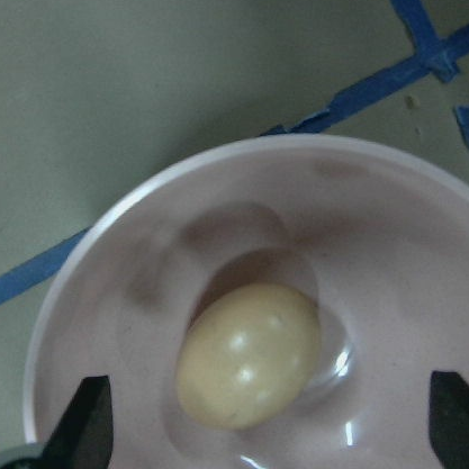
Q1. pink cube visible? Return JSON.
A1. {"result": false}

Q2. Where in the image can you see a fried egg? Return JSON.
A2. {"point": null}

